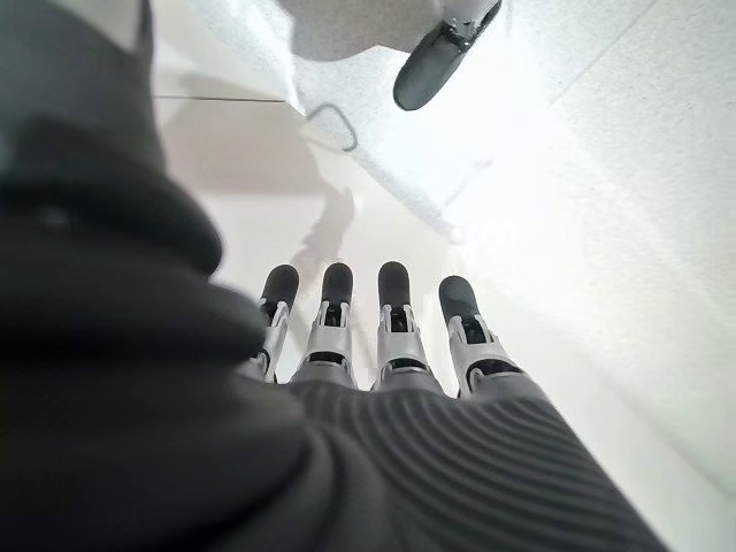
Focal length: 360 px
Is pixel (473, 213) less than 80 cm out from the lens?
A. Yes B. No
A
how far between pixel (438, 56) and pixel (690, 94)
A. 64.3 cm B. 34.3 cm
B
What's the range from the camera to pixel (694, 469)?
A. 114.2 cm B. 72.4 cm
B
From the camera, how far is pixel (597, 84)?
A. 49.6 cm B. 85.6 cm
A
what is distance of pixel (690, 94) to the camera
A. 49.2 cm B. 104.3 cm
A
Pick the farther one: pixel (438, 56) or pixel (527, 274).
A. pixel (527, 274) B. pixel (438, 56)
A
